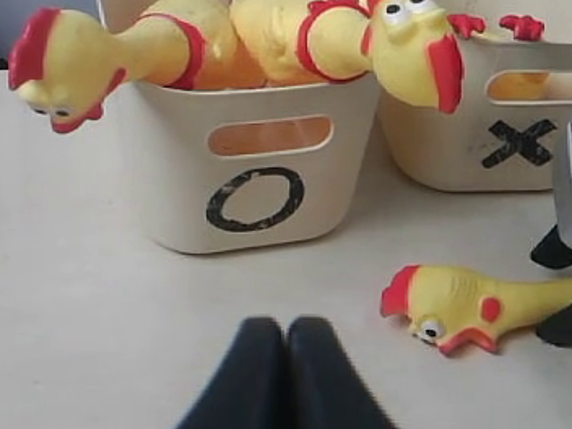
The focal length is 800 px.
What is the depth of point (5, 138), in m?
0.628
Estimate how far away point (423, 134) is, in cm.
58.7
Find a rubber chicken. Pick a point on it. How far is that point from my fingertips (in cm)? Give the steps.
Where the fingertips would meet: pixel (289, 372), depth ~ 12.0 cm
Rubber chicken: pixel (455, 306), depth ~ 49.2 cm
Forward = object depth - fingertip depth = 49.2 - 12.0 = 37.2 cm
Right of the fingertips ~ 10.7 cm
Down from the fingertips ~ 5.8 cm
Distance = sqrt(forward**2 + right**2 + down**2) = sqrt(37.2**2 + 10.7**2 + 5.8**2) = 39.1 cm
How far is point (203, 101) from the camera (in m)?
0.446
